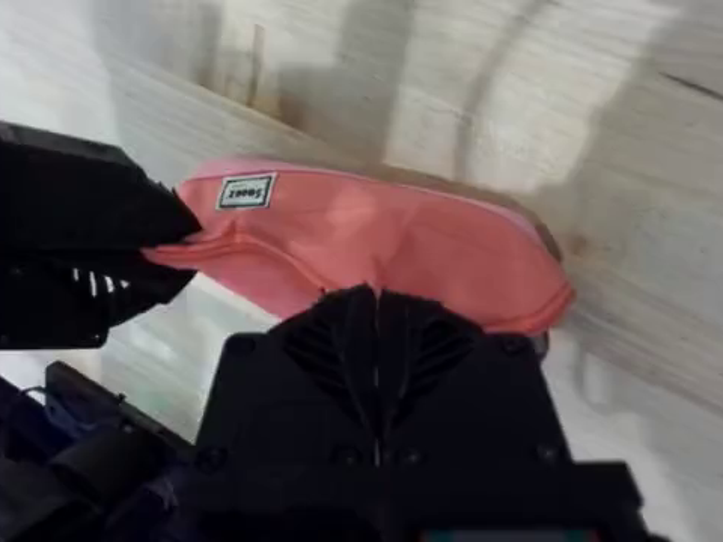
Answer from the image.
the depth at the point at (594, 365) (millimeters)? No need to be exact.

roughly 291 mm

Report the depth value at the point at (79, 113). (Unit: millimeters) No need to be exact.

roughly 380 mm

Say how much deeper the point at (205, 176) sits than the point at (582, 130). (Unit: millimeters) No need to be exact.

roughly 66 mm

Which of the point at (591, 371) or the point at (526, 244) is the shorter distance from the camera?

the point at (526, 244)

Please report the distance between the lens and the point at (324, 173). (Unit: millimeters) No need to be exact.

roughly 283 mm

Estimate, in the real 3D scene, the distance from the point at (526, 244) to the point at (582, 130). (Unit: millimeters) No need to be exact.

roughly 64 mm

